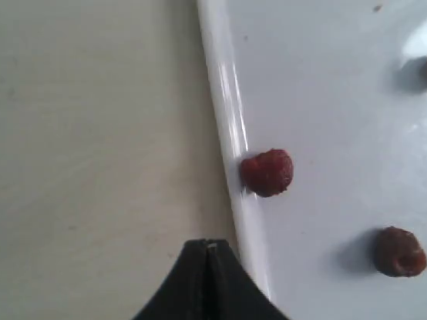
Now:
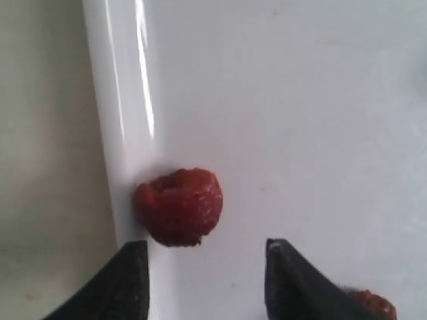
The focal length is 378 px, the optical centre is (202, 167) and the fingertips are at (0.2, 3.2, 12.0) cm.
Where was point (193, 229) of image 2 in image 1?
[278, 185]
